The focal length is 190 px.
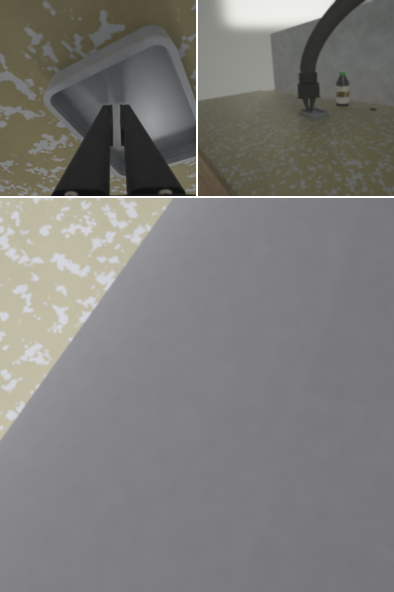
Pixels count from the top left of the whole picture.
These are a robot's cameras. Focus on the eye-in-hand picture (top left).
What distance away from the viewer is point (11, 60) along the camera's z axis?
12.7 cm

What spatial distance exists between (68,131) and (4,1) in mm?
104

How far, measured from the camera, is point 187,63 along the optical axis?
120 millimetres

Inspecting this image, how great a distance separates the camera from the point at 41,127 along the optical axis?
0.165 m

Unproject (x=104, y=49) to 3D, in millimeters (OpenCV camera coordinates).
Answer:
(4, -29, 114)

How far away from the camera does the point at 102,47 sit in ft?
0.386

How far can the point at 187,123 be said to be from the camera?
14.9cm

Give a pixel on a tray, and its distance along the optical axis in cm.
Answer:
(135,88), 13.1 cm

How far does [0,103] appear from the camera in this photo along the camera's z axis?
0.496ft

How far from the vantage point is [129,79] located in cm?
12.7

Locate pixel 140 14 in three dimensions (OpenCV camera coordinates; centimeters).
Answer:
(2.4, -4.6, 10.4)

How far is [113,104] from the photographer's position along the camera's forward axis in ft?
0.464
